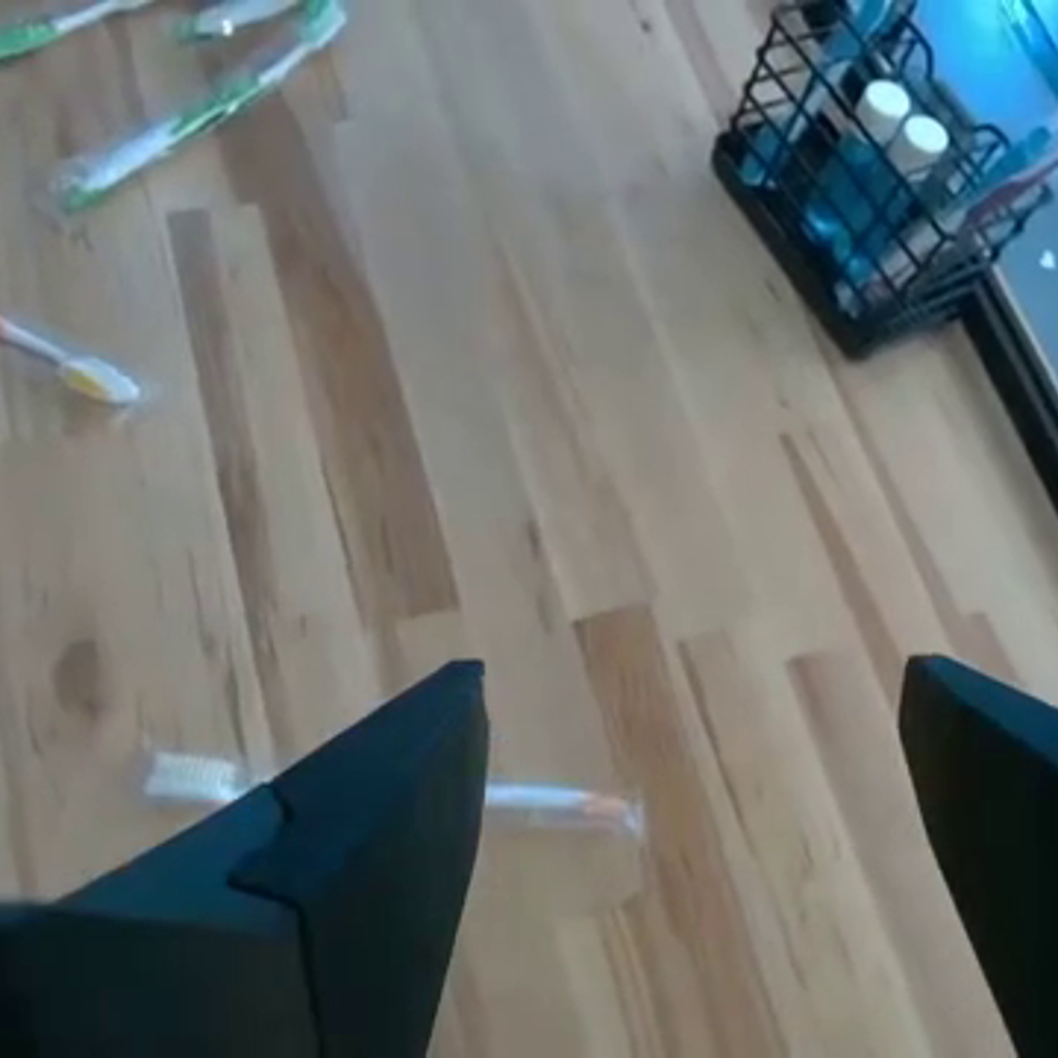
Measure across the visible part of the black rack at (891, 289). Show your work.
Real span ≈ 11.8 cm
Opposite edges: (762, 238), (952, 99)
Apparent span = √((952 - 762)² + (238 - 99)²) = 235 px
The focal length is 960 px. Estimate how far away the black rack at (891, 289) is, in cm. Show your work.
Distance = focal length · real span / apparent span = 960 · 11.8 / 235 = 48.2 cm
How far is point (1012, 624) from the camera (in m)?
0.48
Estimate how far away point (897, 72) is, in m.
0.48
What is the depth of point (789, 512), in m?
0.48
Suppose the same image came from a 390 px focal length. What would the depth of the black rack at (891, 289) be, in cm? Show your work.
Distance = focal length · real span / apparent span = 390 · 11.8 / 235 = 19.6 cm
